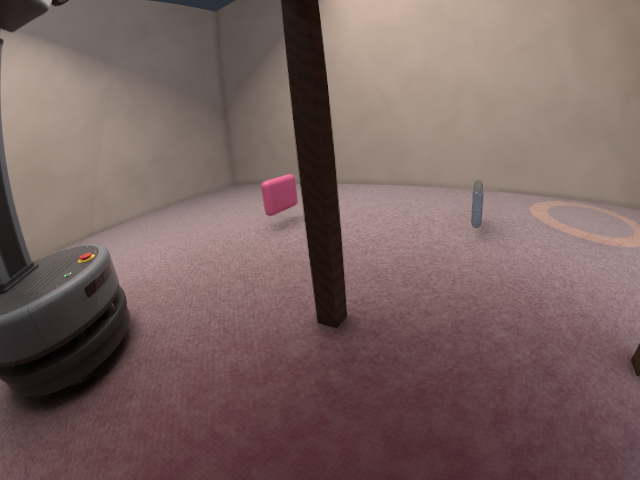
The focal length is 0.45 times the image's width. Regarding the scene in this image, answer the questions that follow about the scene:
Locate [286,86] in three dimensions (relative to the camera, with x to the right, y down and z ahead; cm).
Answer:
(-27.5, -125.8, 212.0)

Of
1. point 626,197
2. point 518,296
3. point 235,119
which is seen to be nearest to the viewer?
point 518,296

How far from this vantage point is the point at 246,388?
0.451 meters

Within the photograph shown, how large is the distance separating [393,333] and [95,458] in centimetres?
61.6

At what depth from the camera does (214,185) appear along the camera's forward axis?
260.7 cm

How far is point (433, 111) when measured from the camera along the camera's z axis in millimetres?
1646

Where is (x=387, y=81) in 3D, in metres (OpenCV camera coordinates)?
(0.460, -1.079, 1.720)

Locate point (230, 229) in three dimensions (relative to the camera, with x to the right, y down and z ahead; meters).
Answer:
(-0.438, -0.051, 1.361)

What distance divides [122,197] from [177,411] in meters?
2.006

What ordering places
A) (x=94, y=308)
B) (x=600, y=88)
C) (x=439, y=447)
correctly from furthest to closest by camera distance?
1. (x=600, y=88)
2. (x=94, y=308)
3. (x=439, y=447)

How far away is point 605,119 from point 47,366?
2572mm

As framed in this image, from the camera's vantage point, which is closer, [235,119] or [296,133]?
[296,133]

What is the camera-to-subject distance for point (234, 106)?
2468 mm

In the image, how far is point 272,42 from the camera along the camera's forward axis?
2.018 m

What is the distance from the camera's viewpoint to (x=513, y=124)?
4.595 ft

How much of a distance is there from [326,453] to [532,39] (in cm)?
214.0

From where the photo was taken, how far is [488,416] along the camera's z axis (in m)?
0.327

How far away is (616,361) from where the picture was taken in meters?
0.311

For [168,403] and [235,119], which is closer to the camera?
[168,403]

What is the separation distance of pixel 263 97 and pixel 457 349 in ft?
7.960

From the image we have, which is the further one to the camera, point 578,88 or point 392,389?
point 578,88

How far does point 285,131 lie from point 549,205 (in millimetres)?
2020

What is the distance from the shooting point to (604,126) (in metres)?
1.046
